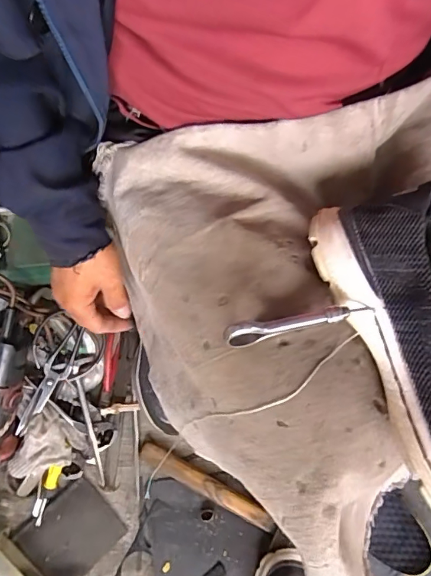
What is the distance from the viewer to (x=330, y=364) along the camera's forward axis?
1.011 feet

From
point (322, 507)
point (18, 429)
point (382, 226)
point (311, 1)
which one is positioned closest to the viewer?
point (311, 1)

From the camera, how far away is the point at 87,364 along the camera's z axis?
0.673m

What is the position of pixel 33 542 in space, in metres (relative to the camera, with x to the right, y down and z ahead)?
(-0.265, 0.371, 0.660)

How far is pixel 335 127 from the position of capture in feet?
1.119

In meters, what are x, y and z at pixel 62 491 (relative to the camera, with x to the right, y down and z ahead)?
(-0.229, 0.303, 0.675)

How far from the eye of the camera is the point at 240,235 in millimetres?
341

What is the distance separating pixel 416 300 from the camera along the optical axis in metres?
0.295

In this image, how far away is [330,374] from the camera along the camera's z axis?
30.4 cm

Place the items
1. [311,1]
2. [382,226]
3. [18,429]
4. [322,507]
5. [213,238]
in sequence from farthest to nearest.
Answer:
[18,429] → [213,238] → [382,226] → [322,507] → [311,1]

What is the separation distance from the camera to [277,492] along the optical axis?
303 mm

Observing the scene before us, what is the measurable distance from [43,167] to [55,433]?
418 millimetres

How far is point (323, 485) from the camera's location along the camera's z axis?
0.285 meters

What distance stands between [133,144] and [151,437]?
477 mm

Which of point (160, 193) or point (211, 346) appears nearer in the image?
point (211, 346)

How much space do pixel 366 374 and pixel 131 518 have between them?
509mm

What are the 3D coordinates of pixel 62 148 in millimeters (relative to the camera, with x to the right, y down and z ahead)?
(-134, -122, 395)

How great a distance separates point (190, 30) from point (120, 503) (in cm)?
63.8

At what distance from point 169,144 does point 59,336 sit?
0.424 m

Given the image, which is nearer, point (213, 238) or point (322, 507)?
point (322, 507)

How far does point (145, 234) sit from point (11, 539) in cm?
55.8

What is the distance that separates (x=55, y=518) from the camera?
26.12 inches

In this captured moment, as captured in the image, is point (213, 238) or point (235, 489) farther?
point (235, 489)
